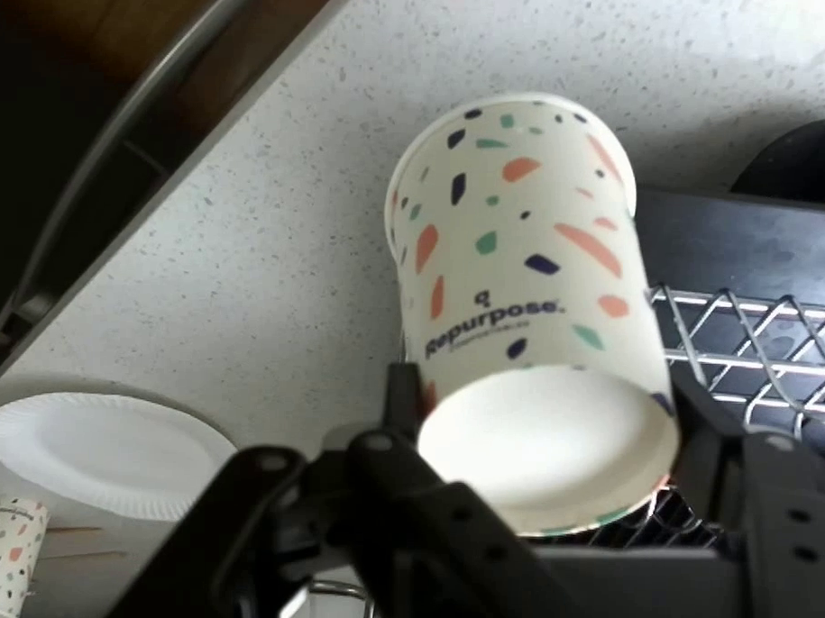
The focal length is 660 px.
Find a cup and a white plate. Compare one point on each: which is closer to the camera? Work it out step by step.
Cup: at (533, 343), depth ≈ 13.3 cm
White plate: at (112, 449), depth ≈ 58.9 cm
Depths: 13.3 < 58.9
Answer: cup
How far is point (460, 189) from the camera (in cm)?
17.4
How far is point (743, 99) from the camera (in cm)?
29.5
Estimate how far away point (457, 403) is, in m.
0.14
